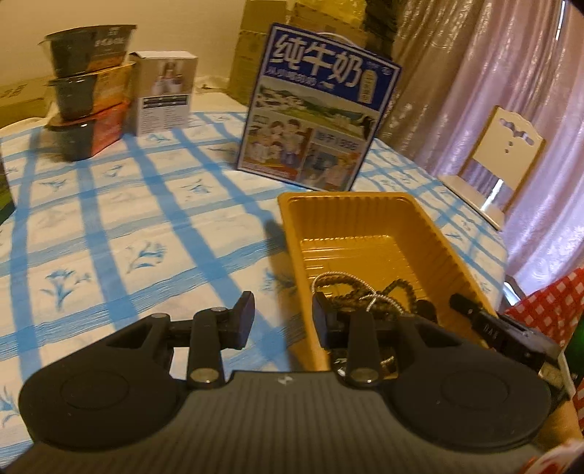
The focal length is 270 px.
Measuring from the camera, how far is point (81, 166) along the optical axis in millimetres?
382

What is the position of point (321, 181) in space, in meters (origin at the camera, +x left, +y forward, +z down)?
(-0.069, 0.505, -0.094)

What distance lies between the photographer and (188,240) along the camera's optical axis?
32.9cm

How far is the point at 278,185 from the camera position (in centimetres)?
49.6

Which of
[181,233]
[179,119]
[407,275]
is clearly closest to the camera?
[181,233]

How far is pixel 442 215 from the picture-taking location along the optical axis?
621mm

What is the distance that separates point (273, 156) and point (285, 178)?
0.047 metres

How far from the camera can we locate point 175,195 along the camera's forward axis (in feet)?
1.280

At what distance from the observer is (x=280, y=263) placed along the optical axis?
34.2 cm

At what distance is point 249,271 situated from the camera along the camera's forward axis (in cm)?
32.0

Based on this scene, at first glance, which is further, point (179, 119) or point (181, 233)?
point (179, 119)

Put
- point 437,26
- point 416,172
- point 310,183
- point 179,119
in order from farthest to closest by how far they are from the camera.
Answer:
point 437,26 → point 416,172 → point 179,119 → point 310,183

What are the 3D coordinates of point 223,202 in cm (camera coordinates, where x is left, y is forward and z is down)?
(9.4, 40.9, -4.4)

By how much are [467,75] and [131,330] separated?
186.7cm

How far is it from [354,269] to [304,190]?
20.3 centimetres

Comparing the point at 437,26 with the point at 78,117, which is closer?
the point at 78,117

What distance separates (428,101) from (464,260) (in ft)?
4.739

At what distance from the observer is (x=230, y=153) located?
543 millimetres

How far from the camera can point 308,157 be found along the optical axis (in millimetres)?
478

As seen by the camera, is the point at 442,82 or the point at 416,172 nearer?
the point at 416,172

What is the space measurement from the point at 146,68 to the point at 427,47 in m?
1.721

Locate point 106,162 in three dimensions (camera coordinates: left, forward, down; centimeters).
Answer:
(32.8, 41.1, -12.6)

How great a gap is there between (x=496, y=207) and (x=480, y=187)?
190 millimetres
